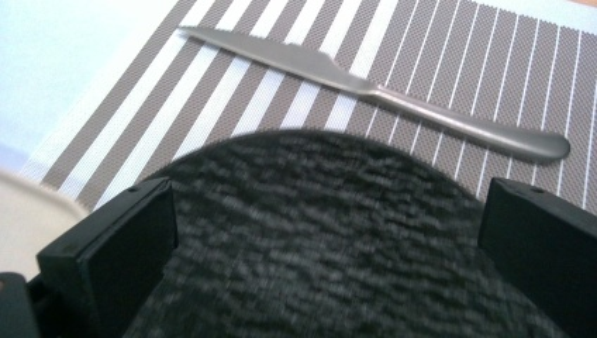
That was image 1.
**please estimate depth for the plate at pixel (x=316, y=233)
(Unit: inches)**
I'd say 5.4 in.

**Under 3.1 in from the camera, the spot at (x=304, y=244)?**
no

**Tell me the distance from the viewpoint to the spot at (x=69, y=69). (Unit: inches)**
About 7.2 in.

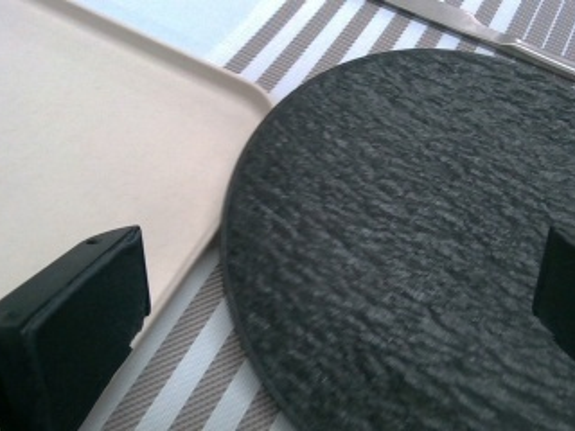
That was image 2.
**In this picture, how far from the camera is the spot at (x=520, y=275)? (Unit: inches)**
About 6.5 in from the camera.

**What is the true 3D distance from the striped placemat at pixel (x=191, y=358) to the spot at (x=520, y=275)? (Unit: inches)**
Straight line: 5.7 in.

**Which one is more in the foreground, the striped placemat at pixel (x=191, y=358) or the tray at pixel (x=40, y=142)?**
The striped placemat is closer to the camera.

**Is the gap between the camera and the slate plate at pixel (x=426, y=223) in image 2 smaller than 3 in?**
no

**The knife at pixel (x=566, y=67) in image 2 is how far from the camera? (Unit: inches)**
It's 9.0 in away.

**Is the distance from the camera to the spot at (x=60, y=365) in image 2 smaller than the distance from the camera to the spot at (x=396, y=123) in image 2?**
yes

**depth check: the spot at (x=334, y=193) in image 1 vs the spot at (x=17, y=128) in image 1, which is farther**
The spot at (x=17, y=128) in image 1 is the more distant one.

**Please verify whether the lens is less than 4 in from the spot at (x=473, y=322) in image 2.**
no

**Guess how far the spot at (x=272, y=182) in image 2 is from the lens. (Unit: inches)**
Depth: 7.0 in.

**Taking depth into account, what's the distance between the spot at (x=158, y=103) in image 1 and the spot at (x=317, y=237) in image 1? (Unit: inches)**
Close to 4.7 in.

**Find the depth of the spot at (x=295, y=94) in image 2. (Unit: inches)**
Close to 7.7 in.

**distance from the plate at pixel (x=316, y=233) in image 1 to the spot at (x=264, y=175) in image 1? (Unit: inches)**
Estimated: 1.4 in.

